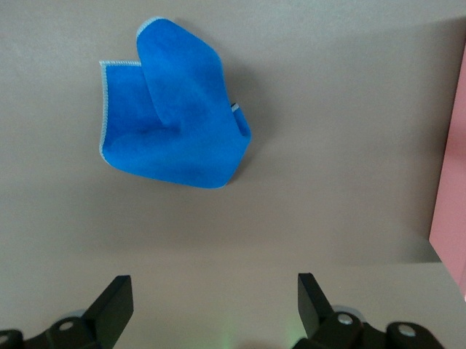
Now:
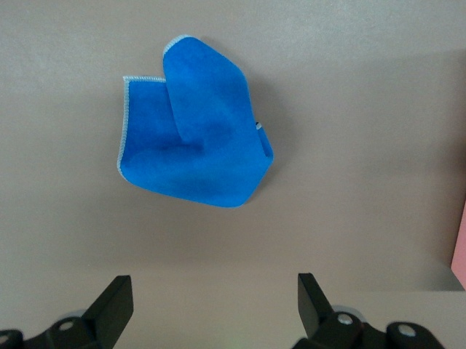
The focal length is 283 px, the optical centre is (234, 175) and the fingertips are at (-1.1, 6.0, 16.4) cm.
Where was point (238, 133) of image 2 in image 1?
[212, 113]
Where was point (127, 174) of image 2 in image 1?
[109, 159]
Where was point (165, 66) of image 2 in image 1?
[139, 49]
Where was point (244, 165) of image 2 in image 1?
[221, 145]
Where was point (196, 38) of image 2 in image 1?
[168, 19]
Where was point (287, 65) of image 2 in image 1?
[261, 45]
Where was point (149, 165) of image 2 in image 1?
[130, 149]
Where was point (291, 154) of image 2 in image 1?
[270, 134]
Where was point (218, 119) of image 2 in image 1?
[194, 100]
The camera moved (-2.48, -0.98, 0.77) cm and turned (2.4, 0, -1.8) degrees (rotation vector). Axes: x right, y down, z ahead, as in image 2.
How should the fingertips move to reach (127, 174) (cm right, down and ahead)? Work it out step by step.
Same point in image 1: (109, 159)
Lens distortion: small
Without the rotation = (109, 159) rotated by (-2.4, 0, 1.8) degrees = (110, 167)
Shift in x = 110 - 127 = -17 px
Pixels from centre = 110 - 234 = -124 px
Depth = (focal length * move right - pixels from centre * move ahead) / shift = (283 * (-2.48) - (-124) * 0.77) / (-17) = (-701.84 - (-95.48)) / (-17) = -606.36 / (-17) = 35.7 cm
Right of the camera = (x - centre x) * depth / focal length = (127 - 234) * 35.7 / 283 = -13.5 cm
Down from the camera = (y - centre y) * depth / focal length = (174 - 175) * 35.7 / 283 = -0.1 cm
From the fingertips = (right, down, depth) - fingertips = (-13.5, -0.1, 35.7) - (-1.1, 6.0, 16.4) = (-12.4, -6.1, 19.3) cm
Is that point where the fingertips would close? no
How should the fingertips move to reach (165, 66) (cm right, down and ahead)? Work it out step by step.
Same point in image 1: (139, 49)
Lens distortion: small
Without the rotation = (139, 49) rotated by (-2.4, 0, 1.8) degrees = (144, 60)
Shift in x = 144 - 165 = -21 px
Pixels from centre = 144 - 234 = -90 px
Depth = (focal length * move right - pixels from centre * move ahead) / shift = (283 * (-2.48) - (-90) * 0.77) / (-21) = (-701.84 - (-69.3)) / (-21) = -632.54 / (-21) = 30.1 cm
Right of the camera = (x - centre x) * depth / focal length = (165 - 234) * 30.1 / 283 = -7.3 cm
Down from the camera = (y - centre y) * depth / focal length = (66 - 175) * 30.1 / 283 = -11.6 cm
From the fingertips = (right, down, depth) - fingertips = (-7.3, -11.6, 30.1) - (-1.1, 6.0, 16.4) = (-6.2, -17.6, 13.7) cm
Is that point where the fingertips would close? no
